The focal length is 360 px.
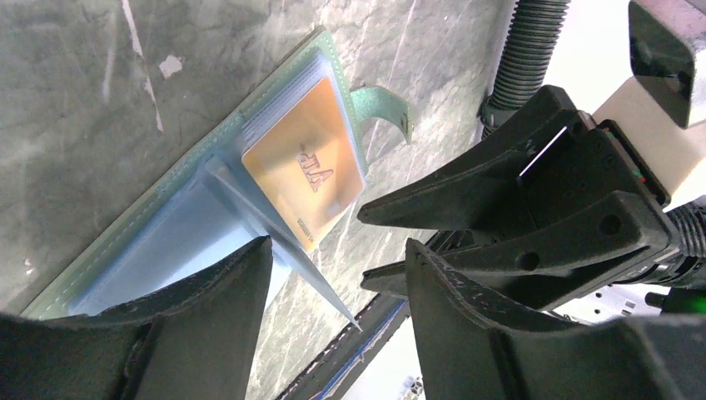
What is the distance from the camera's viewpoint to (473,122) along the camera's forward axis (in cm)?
39.8

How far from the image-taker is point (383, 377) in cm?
52.9

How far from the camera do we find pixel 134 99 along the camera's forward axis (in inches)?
4.43

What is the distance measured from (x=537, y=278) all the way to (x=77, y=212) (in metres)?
0.187

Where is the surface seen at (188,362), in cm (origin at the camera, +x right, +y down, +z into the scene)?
(-3.4, 3.4, 7.5)

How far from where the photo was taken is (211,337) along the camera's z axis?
0.287 feet

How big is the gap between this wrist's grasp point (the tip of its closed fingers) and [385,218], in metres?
0.067

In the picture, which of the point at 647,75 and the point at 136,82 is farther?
the point at 647,75

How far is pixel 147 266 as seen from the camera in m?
0.127

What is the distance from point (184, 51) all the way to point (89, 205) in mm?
59

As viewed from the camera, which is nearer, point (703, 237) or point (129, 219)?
point (129, 219)

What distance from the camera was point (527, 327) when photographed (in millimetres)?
62

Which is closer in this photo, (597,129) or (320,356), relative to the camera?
(597,129)

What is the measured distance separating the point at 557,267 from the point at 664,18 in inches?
3.87

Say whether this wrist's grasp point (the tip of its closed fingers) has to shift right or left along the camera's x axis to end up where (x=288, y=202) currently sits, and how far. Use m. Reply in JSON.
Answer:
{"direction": "left", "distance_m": 0.024}

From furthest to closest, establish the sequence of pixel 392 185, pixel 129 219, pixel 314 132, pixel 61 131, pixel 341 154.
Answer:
pixel 392 185 → pixel 341 154 → pixel 314 132 → pixel 129 219 → pixel 61 131

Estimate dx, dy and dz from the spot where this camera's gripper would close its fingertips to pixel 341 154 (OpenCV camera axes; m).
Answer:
(0.001, -0.043, 0.041)

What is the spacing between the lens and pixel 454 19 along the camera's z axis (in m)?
0.263

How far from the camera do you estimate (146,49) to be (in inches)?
4.31

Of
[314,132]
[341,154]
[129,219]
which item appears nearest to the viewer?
[129,219]

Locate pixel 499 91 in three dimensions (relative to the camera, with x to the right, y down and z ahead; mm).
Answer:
(154, -116, 373)

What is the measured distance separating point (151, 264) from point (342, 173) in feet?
0.345

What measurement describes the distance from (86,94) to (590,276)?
19.1 cm

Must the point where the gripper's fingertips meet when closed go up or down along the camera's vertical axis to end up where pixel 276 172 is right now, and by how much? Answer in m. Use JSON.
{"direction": "up", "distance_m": 0.031}

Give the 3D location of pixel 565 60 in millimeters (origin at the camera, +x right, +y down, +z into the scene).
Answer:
(351, -233, 584)

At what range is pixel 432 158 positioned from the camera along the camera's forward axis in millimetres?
339

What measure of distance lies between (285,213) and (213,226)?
3.8 cm
